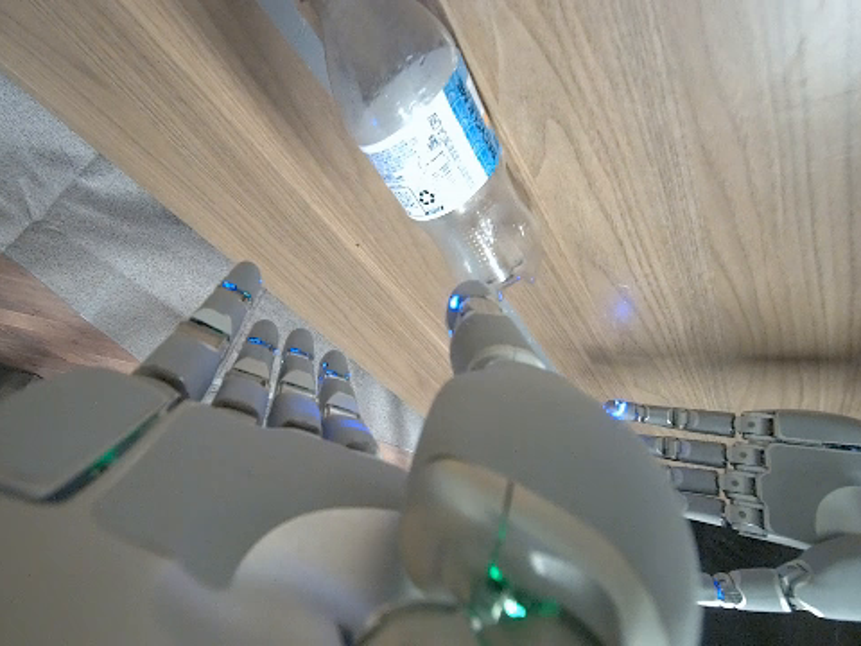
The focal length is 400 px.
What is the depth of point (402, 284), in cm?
40.5
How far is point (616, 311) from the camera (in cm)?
34.1
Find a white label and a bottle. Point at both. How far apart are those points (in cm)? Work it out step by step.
White label: at (438, 158), depth ≈ 20.0 cm
Bottle: at (402, 83), depth ≈ 18.2 cm
Difference in the image plane ≈ 3.1 cm
Depth difference = 20.0 − 18.2 = 1.8 cm
Total distance = √(difference in the image plane² + depth difference²) = √(3.1² + 1.8²) = 3.6 cm
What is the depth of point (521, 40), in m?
0.202
